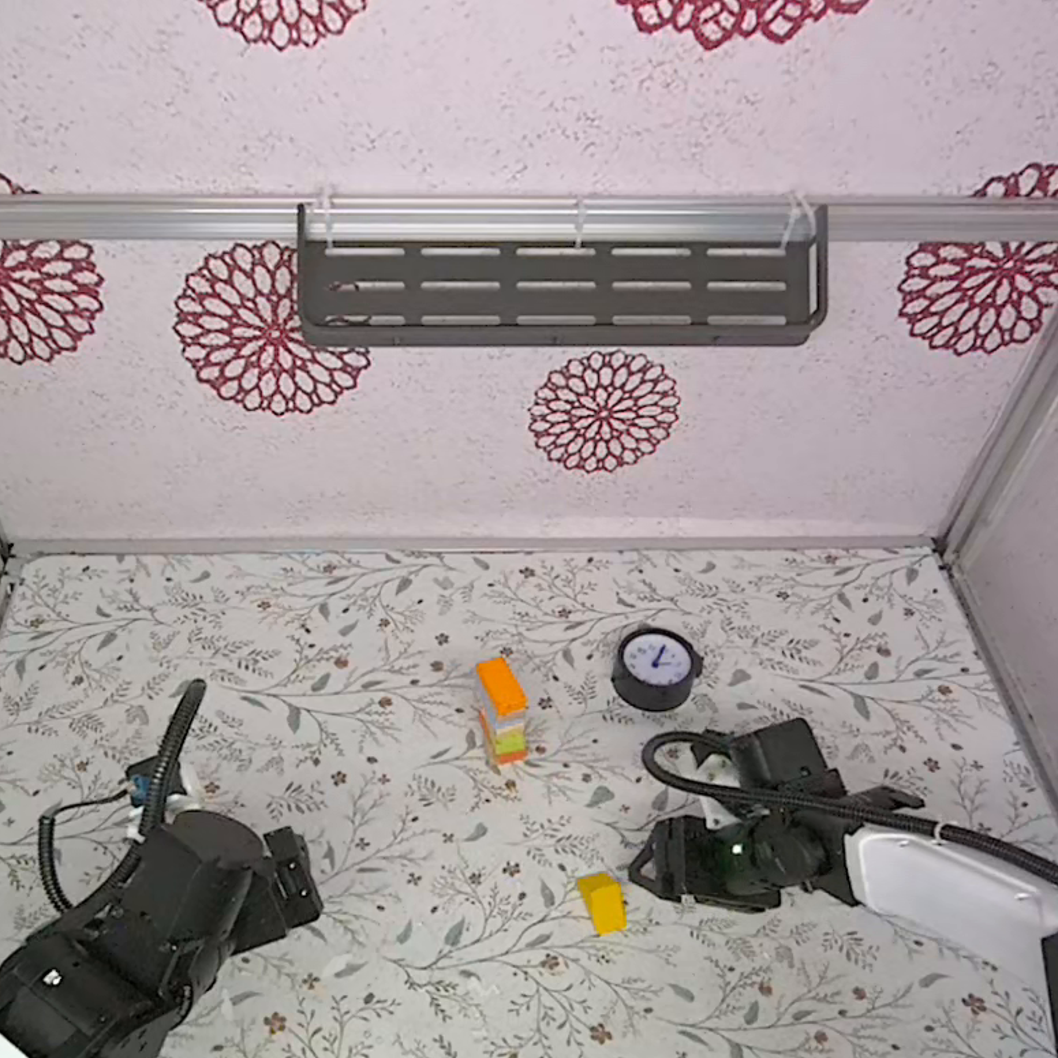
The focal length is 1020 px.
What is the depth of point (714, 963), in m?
0.912
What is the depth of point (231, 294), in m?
1.028
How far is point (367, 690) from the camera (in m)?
1.110
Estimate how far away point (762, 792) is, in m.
0.765
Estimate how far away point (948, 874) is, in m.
0.581
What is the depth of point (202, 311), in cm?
104.2
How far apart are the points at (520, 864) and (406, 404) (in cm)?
51.8
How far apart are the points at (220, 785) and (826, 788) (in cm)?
58.0
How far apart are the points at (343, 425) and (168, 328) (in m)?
0.213
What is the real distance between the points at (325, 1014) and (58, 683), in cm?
48.4
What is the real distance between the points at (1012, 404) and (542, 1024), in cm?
83.9
